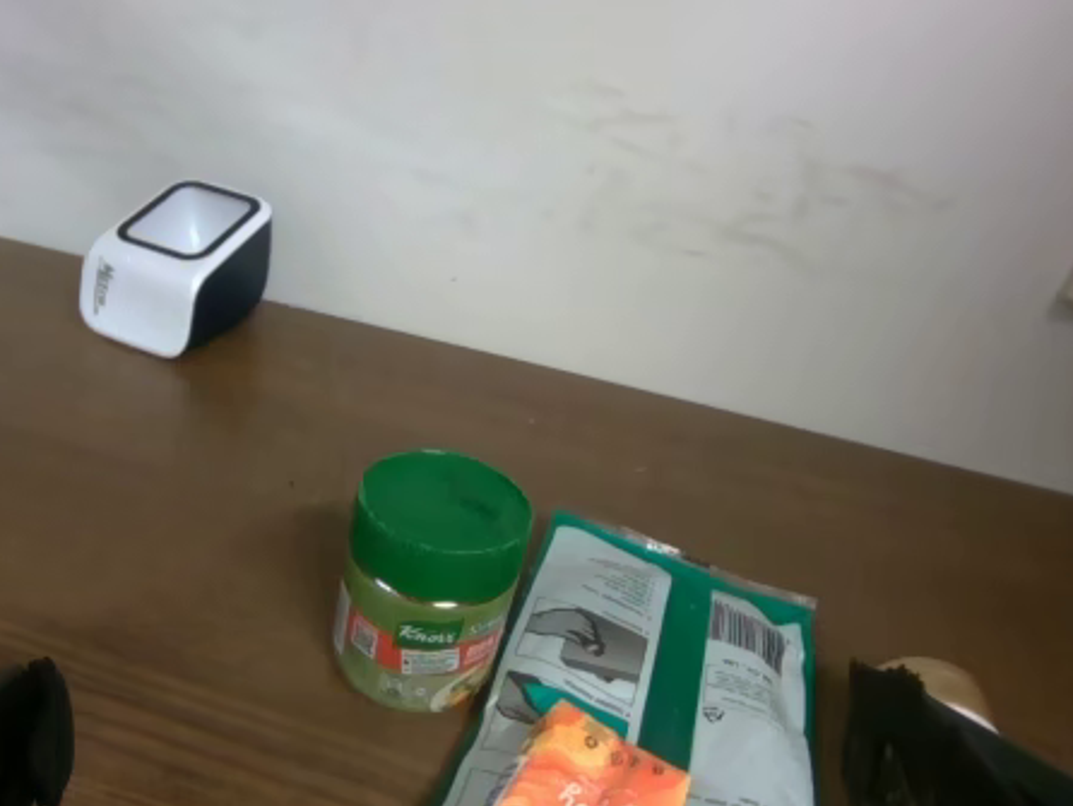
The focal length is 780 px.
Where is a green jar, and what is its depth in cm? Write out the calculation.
Location: (443, 513)
Edges: (400, 708), (456, 455)
Size in pixels = √((456 − 400)² + (708 − 455)²) = 259 px
Real size ≈ 9.9 cm
Distance = focal length × real size / size in pixels = 780 × 9.9 / 259 = 29.8 cm
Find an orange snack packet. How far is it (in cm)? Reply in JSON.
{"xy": [593, 795], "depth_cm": 23.9}
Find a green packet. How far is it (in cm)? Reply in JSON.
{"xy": [650, 638], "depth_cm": 33.9}
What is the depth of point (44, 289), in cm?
58.3
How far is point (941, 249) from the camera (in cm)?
53.2
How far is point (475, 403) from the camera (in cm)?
54.7
